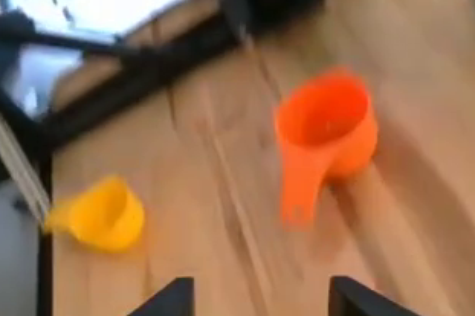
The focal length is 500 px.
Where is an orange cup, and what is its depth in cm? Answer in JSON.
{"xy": [326, 124], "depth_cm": 45.4}
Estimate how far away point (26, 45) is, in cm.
56.3
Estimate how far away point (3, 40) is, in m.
0.550
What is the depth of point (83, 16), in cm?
87.0
